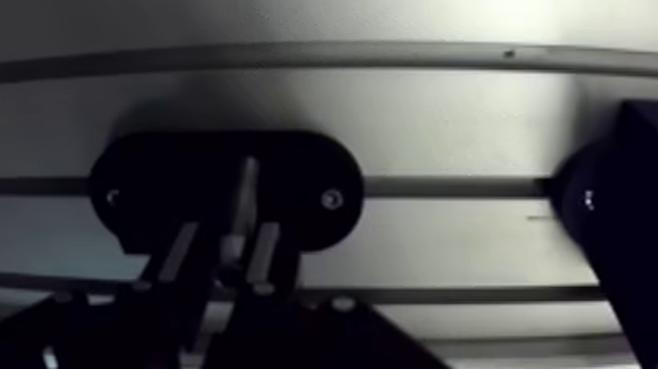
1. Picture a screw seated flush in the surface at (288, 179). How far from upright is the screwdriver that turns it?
approx. 13°
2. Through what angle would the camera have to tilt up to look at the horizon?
approx. 64°
